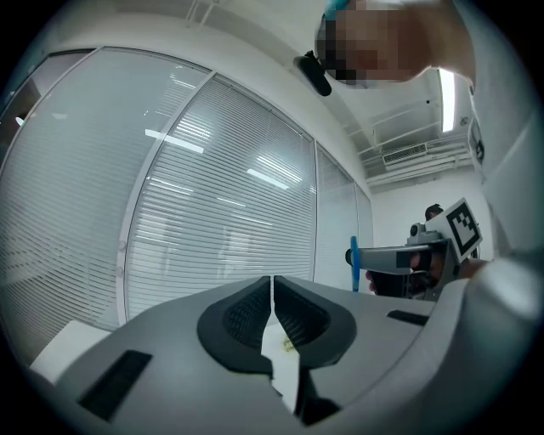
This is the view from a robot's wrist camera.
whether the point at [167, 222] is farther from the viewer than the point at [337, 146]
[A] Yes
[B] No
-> B
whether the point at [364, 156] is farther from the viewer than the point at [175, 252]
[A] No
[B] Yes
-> B
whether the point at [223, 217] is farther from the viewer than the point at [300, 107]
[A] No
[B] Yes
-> A
